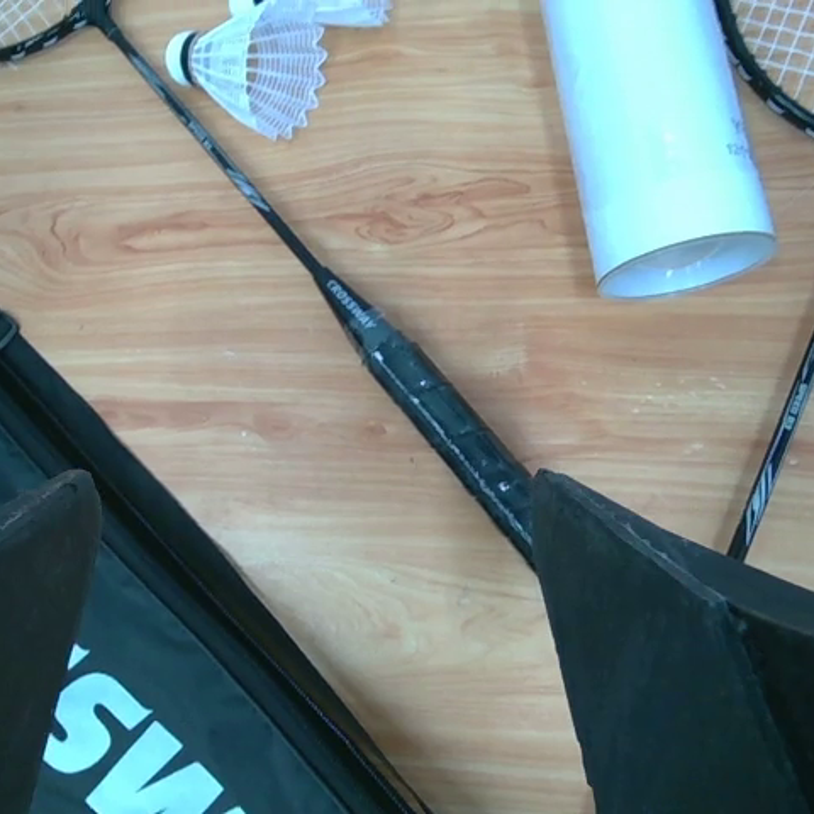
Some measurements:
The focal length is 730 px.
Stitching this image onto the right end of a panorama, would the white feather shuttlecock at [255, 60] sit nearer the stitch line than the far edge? yes
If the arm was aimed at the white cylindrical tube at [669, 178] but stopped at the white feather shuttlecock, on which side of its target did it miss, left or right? left
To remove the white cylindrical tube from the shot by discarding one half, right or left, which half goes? right
